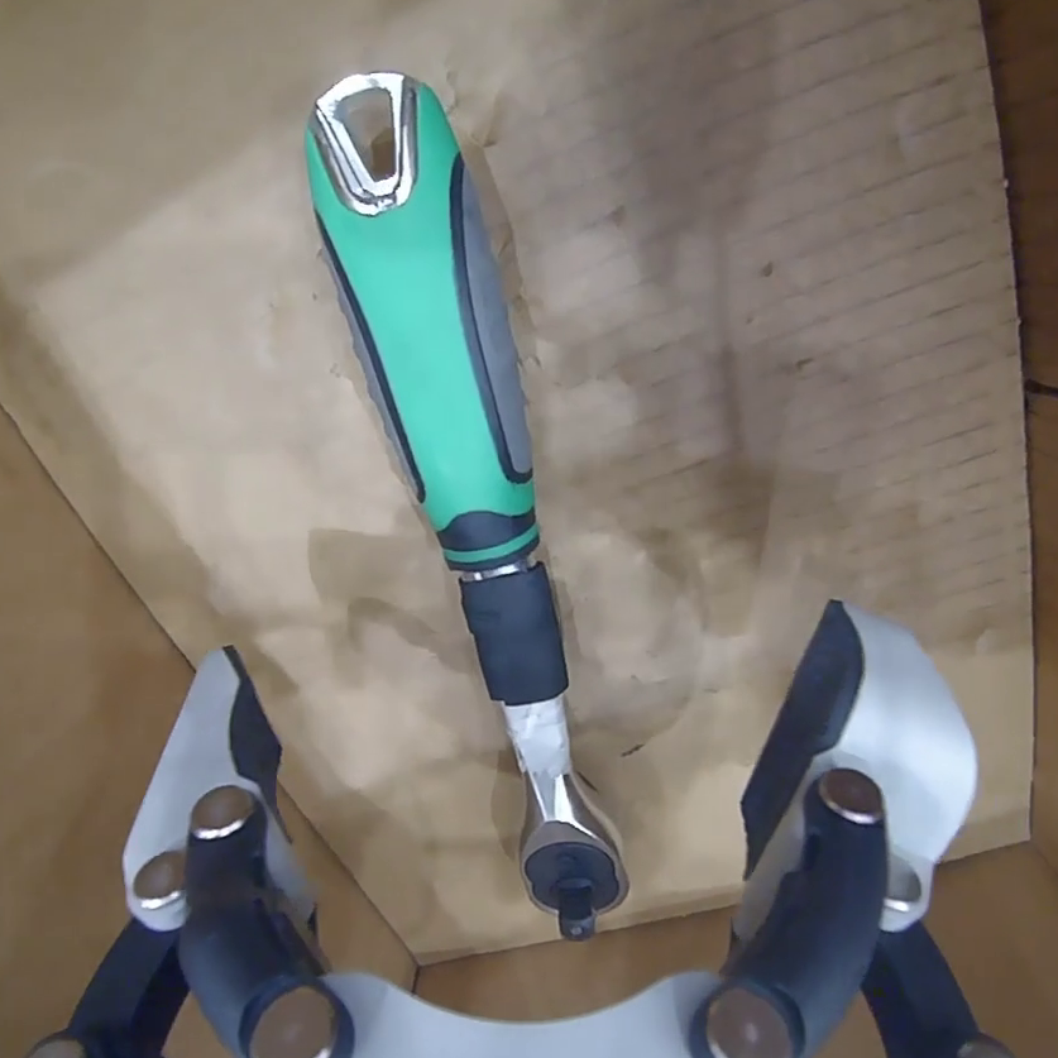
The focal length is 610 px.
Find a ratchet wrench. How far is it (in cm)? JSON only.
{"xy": [444, 431], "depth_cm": 11.9}
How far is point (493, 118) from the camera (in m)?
0.111
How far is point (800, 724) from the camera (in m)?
0.095
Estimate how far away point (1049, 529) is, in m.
0.133
